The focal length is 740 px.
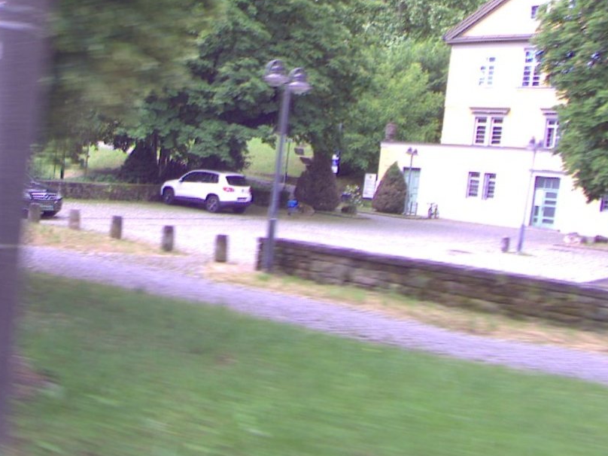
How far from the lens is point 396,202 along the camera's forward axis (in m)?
43.3

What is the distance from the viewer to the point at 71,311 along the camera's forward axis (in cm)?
728

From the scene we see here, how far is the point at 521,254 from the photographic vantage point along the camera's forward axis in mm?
25206

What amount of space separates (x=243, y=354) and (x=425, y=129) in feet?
157

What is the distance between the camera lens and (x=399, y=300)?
12192 millimetres

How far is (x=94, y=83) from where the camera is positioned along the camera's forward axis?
4.64 metres

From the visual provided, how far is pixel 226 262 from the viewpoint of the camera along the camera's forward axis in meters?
14.6

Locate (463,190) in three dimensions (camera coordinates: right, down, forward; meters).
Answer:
(9.52, -2.21, 47.81)

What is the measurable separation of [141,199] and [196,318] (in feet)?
79.9

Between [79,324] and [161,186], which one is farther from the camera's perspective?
[161,186]

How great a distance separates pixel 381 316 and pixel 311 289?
1.62 metres

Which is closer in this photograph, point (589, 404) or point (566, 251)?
point (589, 404)

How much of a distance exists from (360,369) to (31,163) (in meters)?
3.88

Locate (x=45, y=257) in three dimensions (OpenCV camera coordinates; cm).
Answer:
(-464, 53, 1281)

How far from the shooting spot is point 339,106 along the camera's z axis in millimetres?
32849

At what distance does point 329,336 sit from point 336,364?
7.53 ft

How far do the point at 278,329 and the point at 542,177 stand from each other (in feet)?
129

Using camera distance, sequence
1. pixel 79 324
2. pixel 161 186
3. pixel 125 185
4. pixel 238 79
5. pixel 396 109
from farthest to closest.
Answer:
pixel 396 109, pixel 161 186, pixel 125 185, pixel 238 79, pixel 79 324

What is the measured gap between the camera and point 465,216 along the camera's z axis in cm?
4759

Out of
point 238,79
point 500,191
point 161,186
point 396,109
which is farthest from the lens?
point 396,109

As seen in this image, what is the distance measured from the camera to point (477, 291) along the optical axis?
11.8 meters

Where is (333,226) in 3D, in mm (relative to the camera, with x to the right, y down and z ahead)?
(1078, -38, 30277)

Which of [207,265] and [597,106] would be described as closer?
[207,265]
